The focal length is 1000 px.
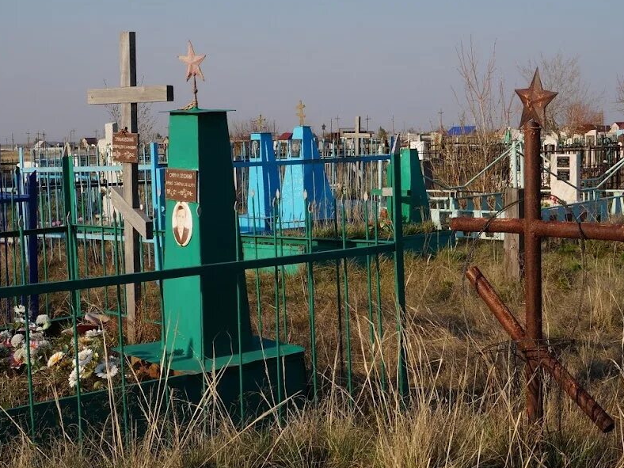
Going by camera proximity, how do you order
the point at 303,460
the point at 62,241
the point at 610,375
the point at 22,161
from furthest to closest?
the point at 22,161 → the point at 62,241 → the point at 610,375 → the point at 303,460

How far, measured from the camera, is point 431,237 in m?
12.8

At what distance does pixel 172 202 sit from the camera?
18.6 ft

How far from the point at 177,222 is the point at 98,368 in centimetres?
92

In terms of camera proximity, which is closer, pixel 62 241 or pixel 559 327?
pixel 559 327

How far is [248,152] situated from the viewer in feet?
52.1

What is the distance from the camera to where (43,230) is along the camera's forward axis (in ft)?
22.9

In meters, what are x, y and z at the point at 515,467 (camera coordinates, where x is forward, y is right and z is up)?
(4.00, 0.81, -0.93)

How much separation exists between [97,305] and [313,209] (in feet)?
20.1

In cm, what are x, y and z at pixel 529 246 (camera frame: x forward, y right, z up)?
(432, 93, -5)

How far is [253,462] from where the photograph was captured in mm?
3984

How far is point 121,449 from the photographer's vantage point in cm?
383

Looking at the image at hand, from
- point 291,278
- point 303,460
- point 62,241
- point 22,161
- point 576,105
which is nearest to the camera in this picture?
point 303,460

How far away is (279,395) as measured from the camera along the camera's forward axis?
16.7 ft

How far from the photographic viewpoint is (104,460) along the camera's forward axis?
149 inches

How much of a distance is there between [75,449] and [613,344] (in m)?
4.86

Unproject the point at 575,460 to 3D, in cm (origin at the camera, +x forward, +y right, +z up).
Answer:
(412, 108, -93)

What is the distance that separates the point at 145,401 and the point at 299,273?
618cm

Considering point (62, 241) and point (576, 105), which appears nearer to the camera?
point (62, 241)

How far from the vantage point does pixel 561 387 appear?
4271mm

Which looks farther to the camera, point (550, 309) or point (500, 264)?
point (500, 264)

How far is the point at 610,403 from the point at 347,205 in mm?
9618

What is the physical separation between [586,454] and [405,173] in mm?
11672
